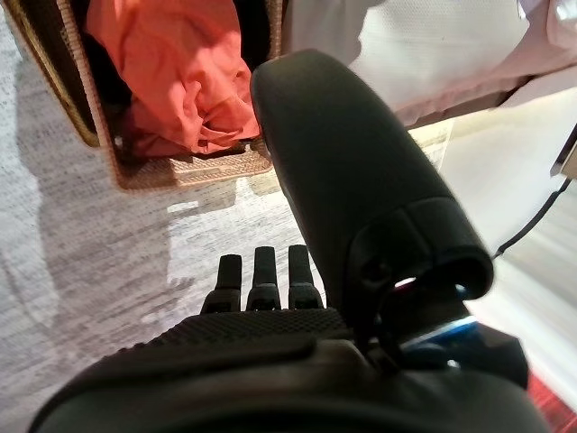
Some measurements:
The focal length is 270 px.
The range from the camera to the spot at pixel <415, 346> is 2.0 inches.
The camera is separated from the red garment located at <181, 63> by 15.8 inches.
In camera coordinates, the spot at pixel <379, 83> has a depth of 16.4 inches.
Measured in 3D, the distance from the red garment located at <181, 63> to the spot at pixel <415, 346> is 18.1 inches.
The front-to-back separation from the spot at pixel <159, 198> back to the spot at pixel <433, 153> is 19.4 inches.
Between the spot at pixel <155, 198> and the spot at pixel <165, 50>, the one more in the foreground is the spot at pixel <165, 50>.
